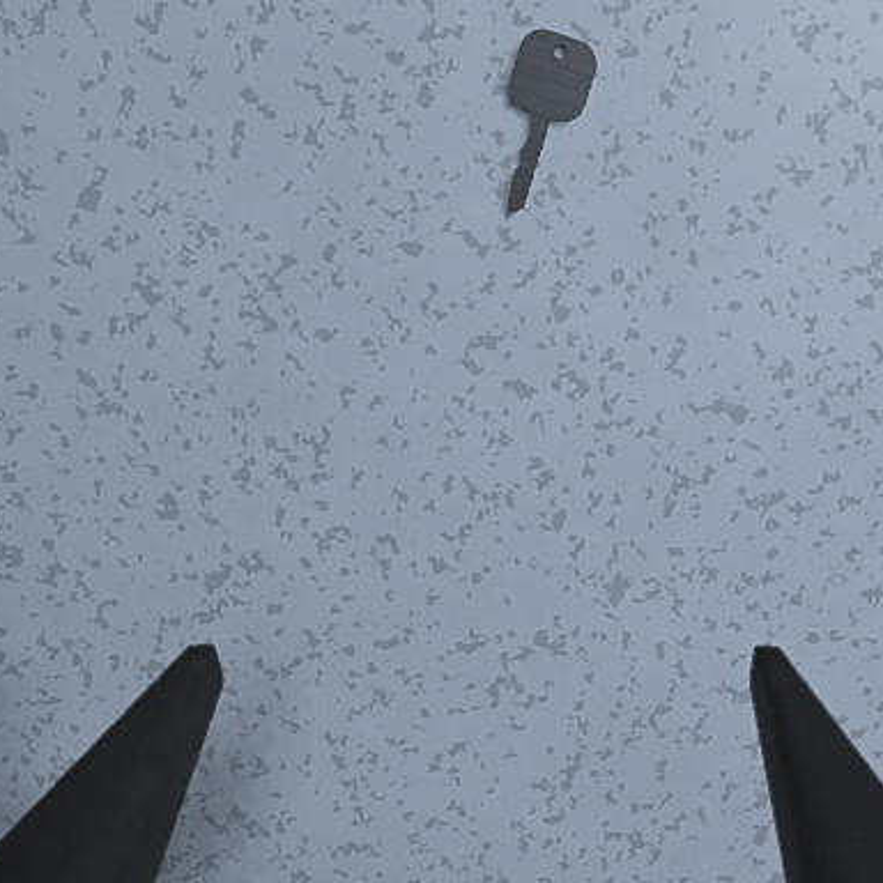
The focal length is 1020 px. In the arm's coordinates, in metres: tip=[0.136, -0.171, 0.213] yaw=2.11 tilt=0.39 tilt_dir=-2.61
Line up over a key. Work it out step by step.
Key: at (546, 95)
Where the gripper would land: (535, 374)
Offset right in the picture ≈ 0.003 m
Offset up in the picture ≈ 0.090 m
Picture right, in the arm's axes = (cos(yaw), sin(yaw)) = (cos(2.11), sin(2.11)) = (-0.513, 0.858)
Picture up, in the arm's axes = (-sin(yaw), cos(yaw)) = (-0.858, -0.513)
Move = offset right × picture right + offset up × picture up = 0.003 × (-0.513, 0.858) + 0.090 × (-0.858, -0.513) = (-0.079, -0.044) m
New position = tip + move = (0.136, -0.171) + (-0.079, -0.044) = (0.057, -0.215) m
Length of the move = √((-0.079)² + (-0.044)²) = 0.090 m
Lined up to begin with (within 0.02 m)? 0.090 ≥ 0.02, so no
